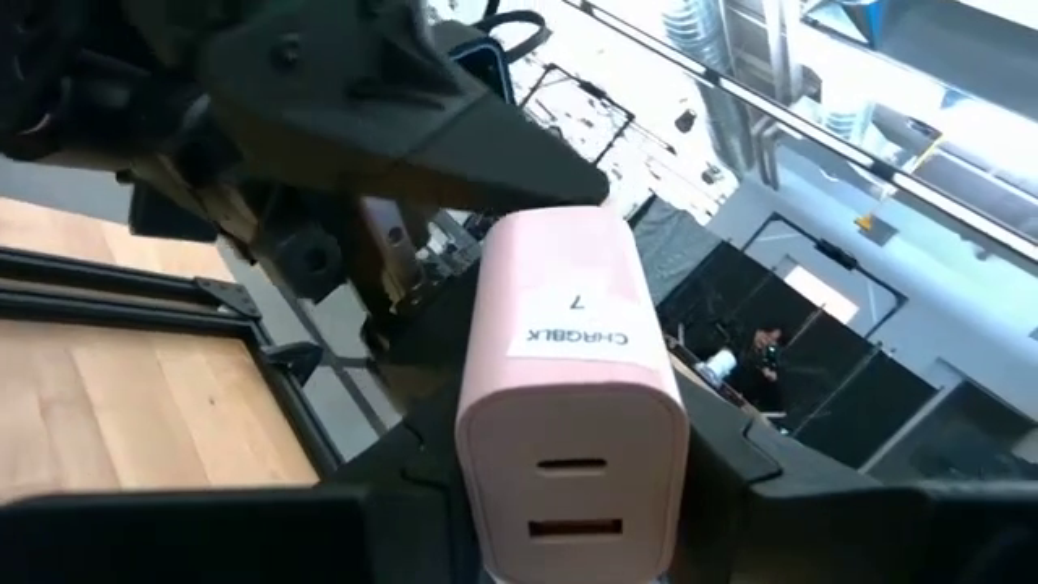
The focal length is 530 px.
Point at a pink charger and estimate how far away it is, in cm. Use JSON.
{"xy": [566, 390], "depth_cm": 6.4}
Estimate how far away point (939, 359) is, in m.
3.41
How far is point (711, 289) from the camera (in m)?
3.73
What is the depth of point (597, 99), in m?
4.13
